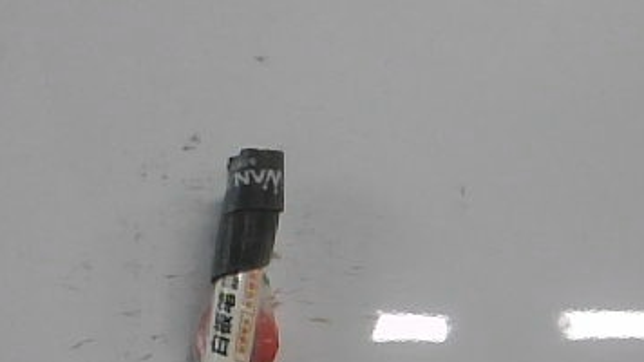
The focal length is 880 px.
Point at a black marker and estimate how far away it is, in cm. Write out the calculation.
Position in the image: (252, 209)
Opposite edges: (204, 348), (250, 355)
Apparent size = √((250 − 204)² + (355 − 348)²) = 47 px
True size ≈ 1.6 cm
Depth = focal length × true size ÷ apparent size = 880 × 1.6 ÷ 47 = 30.0 cm
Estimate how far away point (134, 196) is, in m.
0.33
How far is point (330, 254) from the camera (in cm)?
33.3
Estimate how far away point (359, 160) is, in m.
0.34
